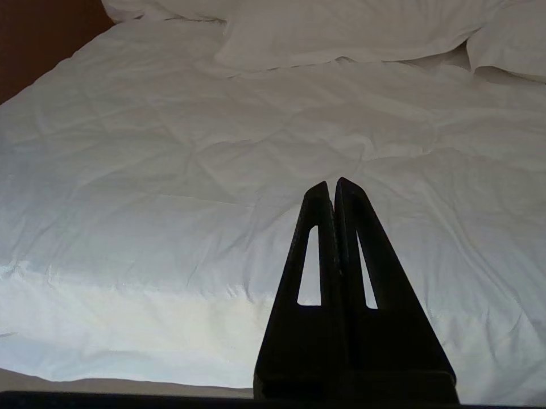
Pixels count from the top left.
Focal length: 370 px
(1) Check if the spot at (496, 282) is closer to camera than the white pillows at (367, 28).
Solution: Yes
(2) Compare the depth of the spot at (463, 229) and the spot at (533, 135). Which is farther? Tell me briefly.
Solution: I'd go with the spot at (533, 135).
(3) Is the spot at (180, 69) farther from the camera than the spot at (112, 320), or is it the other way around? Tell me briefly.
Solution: The spot at (180, 69), I'd say.
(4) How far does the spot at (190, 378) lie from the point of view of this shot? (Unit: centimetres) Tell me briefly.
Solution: The spot at (190, 378) sits about 63.0 cm away.
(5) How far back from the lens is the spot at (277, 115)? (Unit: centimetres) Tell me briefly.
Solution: About 76.3 cm from the camera.
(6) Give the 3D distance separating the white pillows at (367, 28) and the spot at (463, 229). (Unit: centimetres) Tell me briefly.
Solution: It comes to 59.9 cm.
